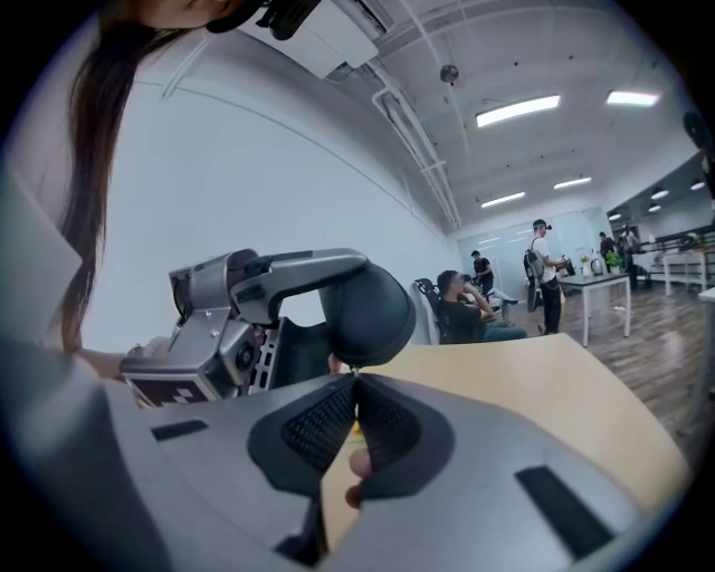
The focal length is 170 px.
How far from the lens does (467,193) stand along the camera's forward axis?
367.2 cm

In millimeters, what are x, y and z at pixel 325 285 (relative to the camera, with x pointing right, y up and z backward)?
(-25, 1, -120)

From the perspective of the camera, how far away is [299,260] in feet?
0.371

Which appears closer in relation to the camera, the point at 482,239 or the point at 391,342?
the point at 391,342

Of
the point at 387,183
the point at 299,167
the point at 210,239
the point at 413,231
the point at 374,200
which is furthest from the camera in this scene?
the point at 413,231

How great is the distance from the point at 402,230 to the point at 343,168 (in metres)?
0.923

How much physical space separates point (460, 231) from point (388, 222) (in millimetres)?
3835

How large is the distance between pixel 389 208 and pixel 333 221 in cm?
91.8

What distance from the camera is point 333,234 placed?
0.926m

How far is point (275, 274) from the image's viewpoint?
0.108m

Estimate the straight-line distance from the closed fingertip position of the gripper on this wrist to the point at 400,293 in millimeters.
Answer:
63

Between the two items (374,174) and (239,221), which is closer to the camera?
(239,221)

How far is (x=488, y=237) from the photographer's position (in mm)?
3754

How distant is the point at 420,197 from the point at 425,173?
2.124ft

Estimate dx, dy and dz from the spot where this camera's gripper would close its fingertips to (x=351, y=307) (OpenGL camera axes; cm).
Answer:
(0.1, 3.9, -1.0)

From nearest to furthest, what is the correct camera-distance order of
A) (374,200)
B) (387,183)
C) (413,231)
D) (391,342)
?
1. (391,342)
2. (374,200)
3. (387,183)
4. (413,231)

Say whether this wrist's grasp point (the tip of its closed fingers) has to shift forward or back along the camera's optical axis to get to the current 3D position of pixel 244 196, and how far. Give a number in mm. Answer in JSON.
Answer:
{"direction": "forward", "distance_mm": 449}

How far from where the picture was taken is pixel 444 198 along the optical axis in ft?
9.303

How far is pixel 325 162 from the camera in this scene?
0.982 meters

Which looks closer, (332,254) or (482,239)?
(332,254)

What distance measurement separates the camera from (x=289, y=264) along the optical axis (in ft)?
0.361

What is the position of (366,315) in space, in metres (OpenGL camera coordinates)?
(0.005, -0.019, -0.111)

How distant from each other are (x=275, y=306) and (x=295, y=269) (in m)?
0.033

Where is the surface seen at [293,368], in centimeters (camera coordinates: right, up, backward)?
(-5.3, -6.5, -12.3)

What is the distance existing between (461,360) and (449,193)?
3.256 m

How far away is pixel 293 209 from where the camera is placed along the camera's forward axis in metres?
0.739

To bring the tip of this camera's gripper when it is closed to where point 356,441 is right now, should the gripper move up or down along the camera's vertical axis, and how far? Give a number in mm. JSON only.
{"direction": "down", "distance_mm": 296}
